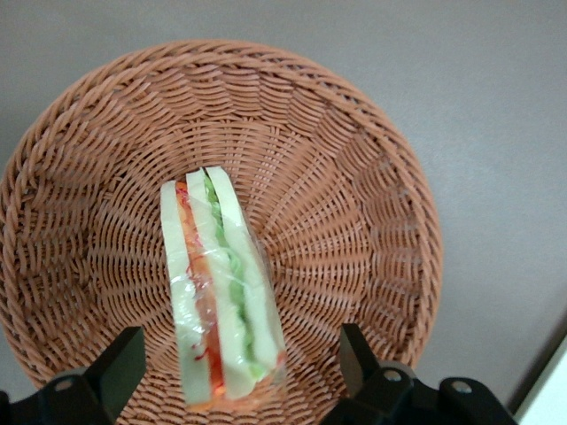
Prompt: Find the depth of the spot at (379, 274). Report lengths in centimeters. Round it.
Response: 26 cm

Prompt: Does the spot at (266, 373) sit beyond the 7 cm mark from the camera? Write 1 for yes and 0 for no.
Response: 1

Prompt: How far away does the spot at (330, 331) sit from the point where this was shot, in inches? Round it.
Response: 11 in

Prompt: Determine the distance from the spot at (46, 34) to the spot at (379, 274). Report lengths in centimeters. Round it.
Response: 30 cm

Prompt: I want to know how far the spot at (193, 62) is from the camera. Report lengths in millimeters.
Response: 202 mm

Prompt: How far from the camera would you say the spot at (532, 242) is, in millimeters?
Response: 280 mm

